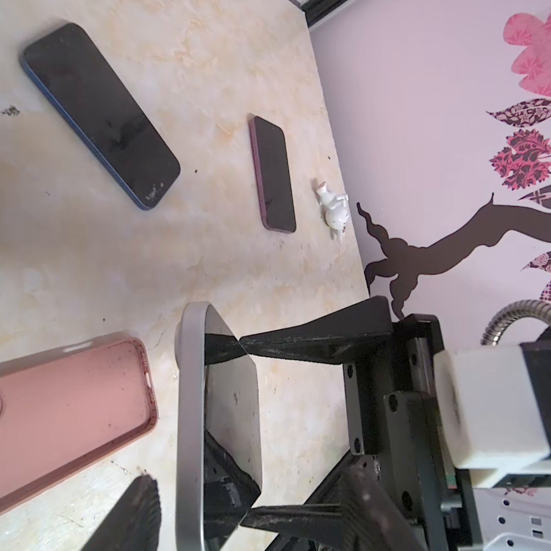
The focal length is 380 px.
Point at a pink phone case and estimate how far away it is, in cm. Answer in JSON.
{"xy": [73, 402], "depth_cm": 27.3}
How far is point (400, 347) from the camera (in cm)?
20.8
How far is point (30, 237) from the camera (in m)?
0.272
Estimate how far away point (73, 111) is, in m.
0.306
